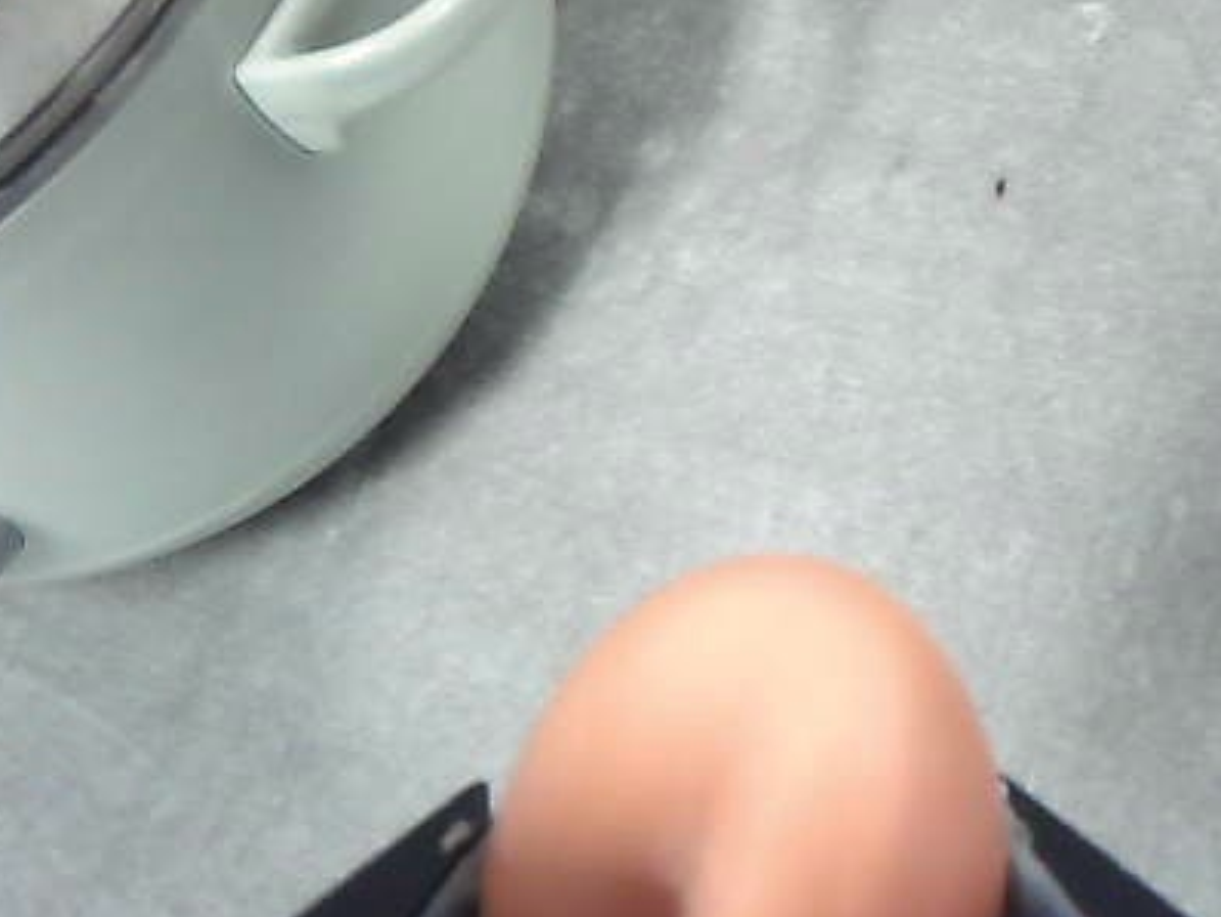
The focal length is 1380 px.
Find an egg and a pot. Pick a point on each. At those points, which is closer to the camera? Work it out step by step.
Egg: at (747, 869), depth ≈ 9.3 cm
Pot: at (145, 118), depth ≈ 20.9 cm
Depths: 9.3 < 20.9
Closer to the camera: egg
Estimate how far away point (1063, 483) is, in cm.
30.2
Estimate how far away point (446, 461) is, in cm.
33.0
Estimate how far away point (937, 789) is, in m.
0.101
